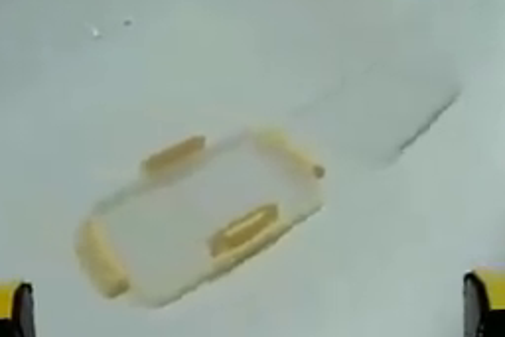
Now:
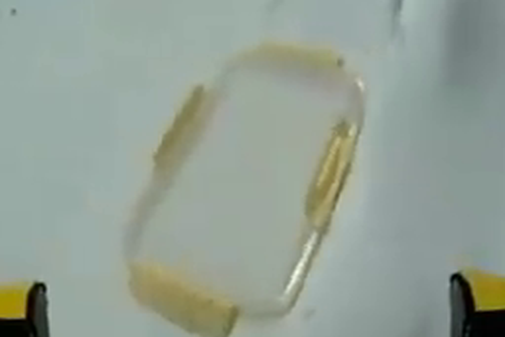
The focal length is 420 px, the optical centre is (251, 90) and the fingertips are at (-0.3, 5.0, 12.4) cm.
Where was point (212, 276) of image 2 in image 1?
[127, 257]
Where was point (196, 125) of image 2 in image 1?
[189, 163]
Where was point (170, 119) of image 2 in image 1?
[168, 145]
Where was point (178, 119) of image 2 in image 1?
[173, 149]
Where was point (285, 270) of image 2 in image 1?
[176, 280]
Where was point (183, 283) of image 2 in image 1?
[110, 251]
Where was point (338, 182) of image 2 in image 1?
[252, 245]
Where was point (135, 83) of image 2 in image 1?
[171, 115]
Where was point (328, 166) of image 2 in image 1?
[242, 228]
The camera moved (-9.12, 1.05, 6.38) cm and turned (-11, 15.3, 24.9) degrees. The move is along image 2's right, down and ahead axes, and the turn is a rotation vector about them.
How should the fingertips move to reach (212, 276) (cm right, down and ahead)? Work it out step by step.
Match in image 1: (127, 257)
Lens distortion: large, but it has little effect on this depth
Without the rotation = (127, 257) rotated by (11, -15.3, -24.9) degrees = (80, 243)
Parallax in x = 80 - 212 = -132 px
Pixels from centre = 80 - 251 = -171 px
Depth = (focal length · move right - pixels from centre · move ahead) / parallax = (420 · (-9.12) - (-171) · 6.38) / (-132) = (-3830.4 - (-1090.98)) / (-132) = -2739.42 / (-132) = 20.8 cm
Right of the camera ≈ -2.1 cm
Down from the camera ≈ 10.0 cm
Offset = (right, down, depth) - fingertips = (-2.1, 10.0, 20.8) - (-0.3, 5.0, 12.4) = (-1.8, 5.0, 8.4) cm
Is that point where the fingertips would close? no
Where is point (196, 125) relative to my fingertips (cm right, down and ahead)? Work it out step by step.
Match in image 1: (189, 163)
Lens distortion: small
Without the rotation = (189, 163) rotated by (11, -15.3, -24.9) degrees = (95, 131)
Parallax in x = 95 - 196 = -101 px
Pixels from centre = 95 - 251 = -156 px
Depth = (focal length · move right - pixels from centre · move ahead) / parallax = (420 · (-9.12) - (-156) · 6.38) / (-101) = (-3830.4 - (-995.28)) / (-101) = -2835.12 / (-101) = 28.1 cm
Right of the camera = (x - centre x) · depth / focal length = (196 - 251) · 28.1 / 420 = -3.7 cm
Down from the camera = (y - centre y) · depth / focal length = (125 - 90) · 28.1 / 420 = 2.3 cm
Offset = (right, down, depth) - fingertips = (-3.7, 2.3, 28.1) - (-0.3, 5.0, 12.4) = (-3.4, -2.7, 15.7) cm
Is that point where the fingertips would close? no
